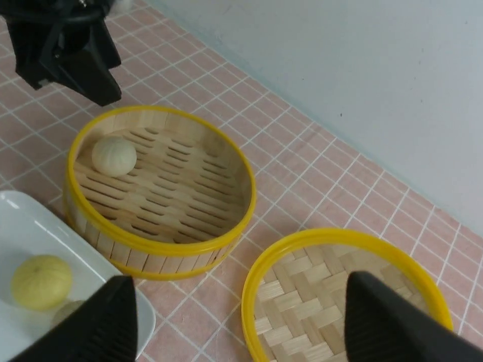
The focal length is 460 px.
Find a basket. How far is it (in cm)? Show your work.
Location: (161, 216)
Edge pixels: (84, 127), (230, 251)
Apparent size = sqrt((230 - 84)**2 + (251 - 127)**2) = 192 px
True size ~ 22.6 cm
Depth = focal length * true size / apparent size = 460 * 22.6 / 192 = 54.1 cm
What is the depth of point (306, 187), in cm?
68.1
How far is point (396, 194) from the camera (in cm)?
73.2
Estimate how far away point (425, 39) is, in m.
0.632
